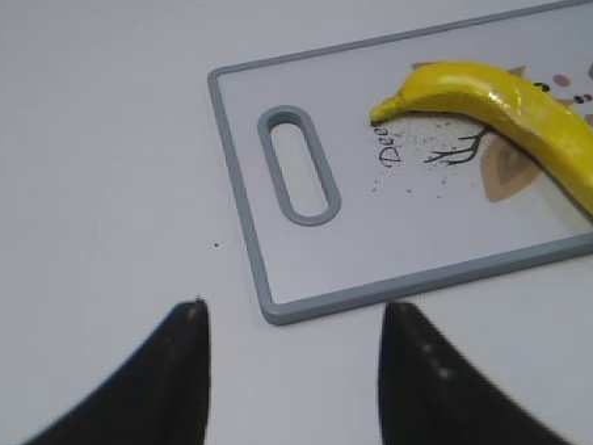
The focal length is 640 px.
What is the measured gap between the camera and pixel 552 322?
37.4 centimetres

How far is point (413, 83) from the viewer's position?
18.07 inches

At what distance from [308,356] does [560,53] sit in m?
0.314

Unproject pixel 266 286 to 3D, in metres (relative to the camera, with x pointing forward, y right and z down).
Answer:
(0.389, -0.018, 0.038)

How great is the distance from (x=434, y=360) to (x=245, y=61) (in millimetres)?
457

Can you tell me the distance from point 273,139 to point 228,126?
0.117 ft

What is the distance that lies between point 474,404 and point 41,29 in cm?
57.3

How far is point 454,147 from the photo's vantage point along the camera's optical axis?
448mm

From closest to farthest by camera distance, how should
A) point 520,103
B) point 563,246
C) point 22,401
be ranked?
point 22,401 < point 563,246 < point 520,103

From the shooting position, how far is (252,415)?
0.351 meters

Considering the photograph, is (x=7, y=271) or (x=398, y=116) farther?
(x=398, y=116)

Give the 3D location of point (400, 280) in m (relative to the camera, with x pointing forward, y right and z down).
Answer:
(0.387, 0.062, 0.034)

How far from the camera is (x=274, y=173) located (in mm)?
444

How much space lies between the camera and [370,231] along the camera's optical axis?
0.411m

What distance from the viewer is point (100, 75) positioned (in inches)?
20.52

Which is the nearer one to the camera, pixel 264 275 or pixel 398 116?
pixel 264 275

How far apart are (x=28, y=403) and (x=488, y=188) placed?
1.005 feet

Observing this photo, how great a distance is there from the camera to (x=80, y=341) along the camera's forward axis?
0.380 meters

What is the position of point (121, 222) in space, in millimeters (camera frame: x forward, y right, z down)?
(431, -118, 0)

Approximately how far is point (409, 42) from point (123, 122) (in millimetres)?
238

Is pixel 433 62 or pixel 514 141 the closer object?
pixel 514 141

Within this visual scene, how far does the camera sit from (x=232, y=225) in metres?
0.425

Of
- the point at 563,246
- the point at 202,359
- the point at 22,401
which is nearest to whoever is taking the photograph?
the point at 202,359
